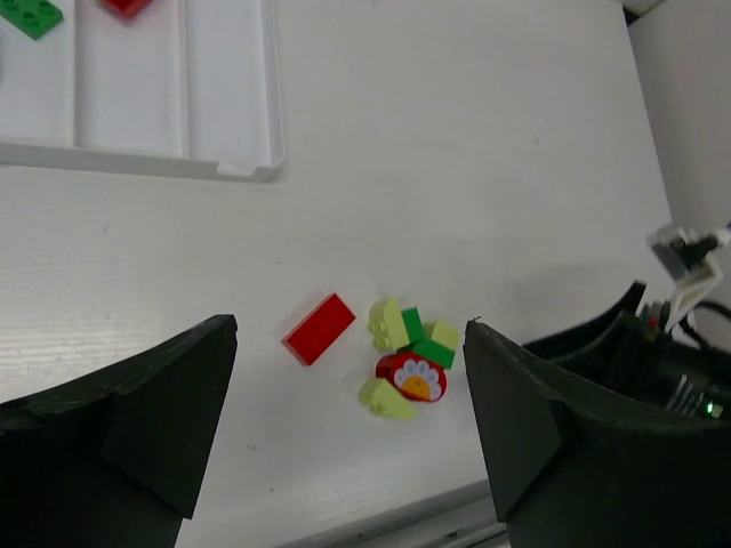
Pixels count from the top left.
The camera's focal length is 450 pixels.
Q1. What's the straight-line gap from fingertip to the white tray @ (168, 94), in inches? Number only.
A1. 13.6

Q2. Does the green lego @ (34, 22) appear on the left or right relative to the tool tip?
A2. left

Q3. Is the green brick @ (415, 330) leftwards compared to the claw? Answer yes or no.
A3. No

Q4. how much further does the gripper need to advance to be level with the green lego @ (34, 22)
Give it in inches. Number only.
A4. 11.4

